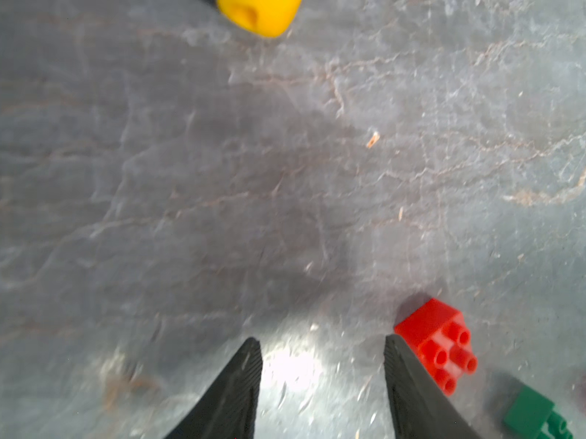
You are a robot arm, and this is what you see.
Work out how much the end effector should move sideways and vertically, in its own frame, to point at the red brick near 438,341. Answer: 6.0cm right, 2.2cm down
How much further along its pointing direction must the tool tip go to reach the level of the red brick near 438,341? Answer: 2.1cm
